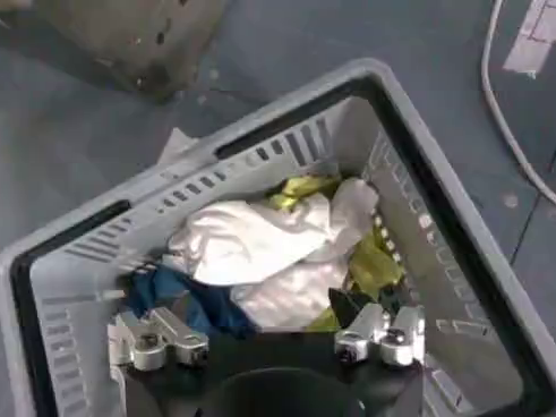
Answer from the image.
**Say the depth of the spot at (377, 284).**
Its depth is about 42.9 cm.

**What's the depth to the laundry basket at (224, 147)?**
Close to 33.4 cm.

